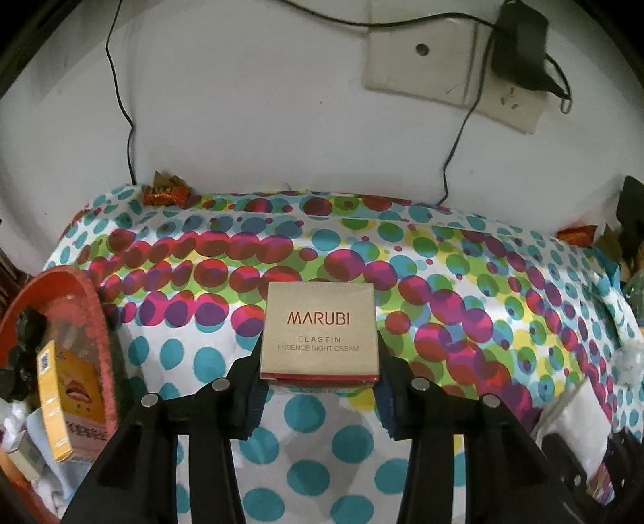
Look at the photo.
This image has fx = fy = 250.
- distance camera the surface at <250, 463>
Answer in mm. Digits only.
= 109
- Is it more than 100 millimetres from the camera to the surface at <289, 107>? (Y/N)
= Y
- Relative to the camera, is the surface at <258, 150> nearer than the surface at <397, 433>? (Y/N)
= N
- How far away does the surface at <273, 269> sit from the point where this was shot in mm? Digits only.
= 193
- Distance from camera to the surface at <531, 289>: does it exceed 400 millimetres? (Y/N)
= N
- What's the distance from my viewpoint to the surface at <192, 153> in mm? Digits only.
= 222
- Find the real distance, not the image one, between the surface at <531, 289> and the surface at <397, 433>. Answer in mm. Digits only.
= 219
